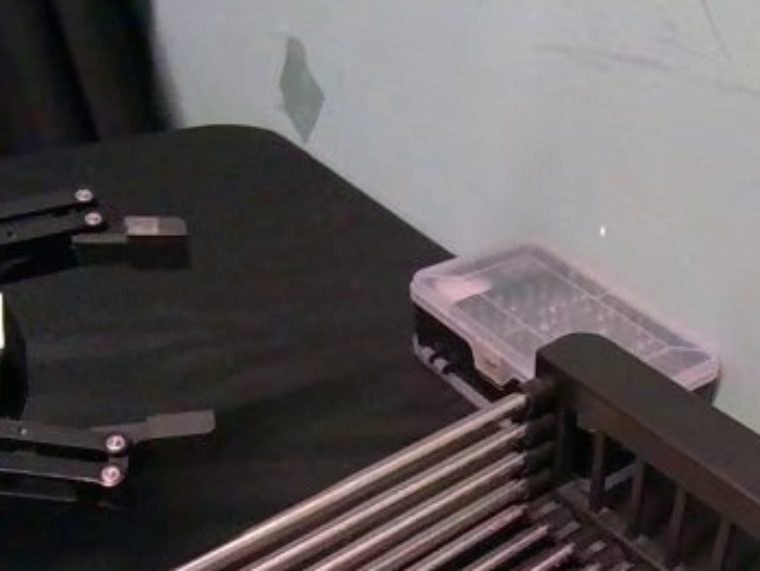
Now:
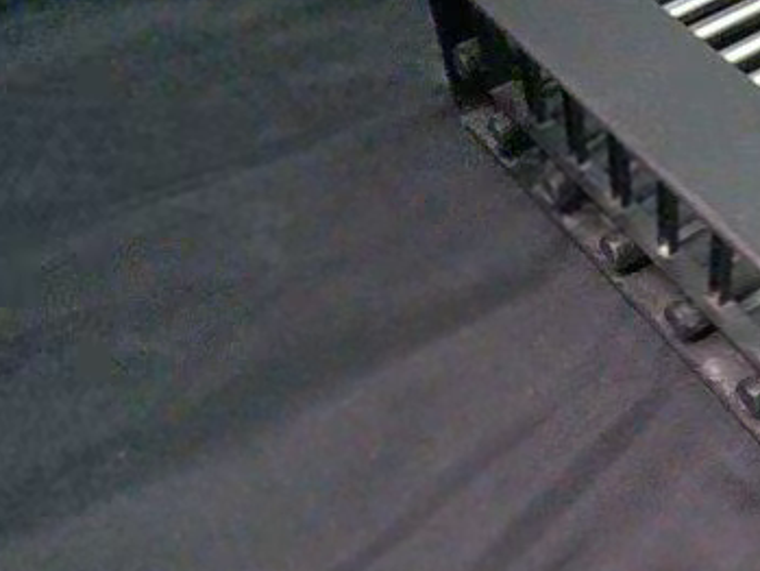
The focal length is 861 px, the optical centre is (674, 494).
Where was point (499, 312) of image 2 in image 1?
out of view
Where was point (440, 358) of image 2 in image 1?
out of view
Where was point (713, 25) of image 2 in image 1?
out of view
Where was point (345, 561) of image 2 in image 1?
out of view
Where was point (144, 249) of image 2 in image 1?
out of view
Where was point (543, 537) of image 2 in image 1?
out of view
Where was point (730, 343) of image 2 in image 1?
out of view
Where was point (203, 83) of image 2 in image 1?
out of view
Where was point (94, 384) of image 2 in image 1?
out of view
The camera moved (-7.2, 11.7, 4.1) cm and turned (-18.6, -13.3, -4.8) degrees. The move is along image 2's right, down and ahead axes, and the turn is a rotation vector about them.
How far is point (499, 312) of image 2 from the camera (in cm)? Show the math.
In image 1: out of view, so can't triangulate
Depth ≈ 25.7 cm
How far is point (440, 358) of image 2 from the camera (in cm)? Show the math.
In image 1: out of view, so can't triangulate
Depth ≈ 24.9 cm
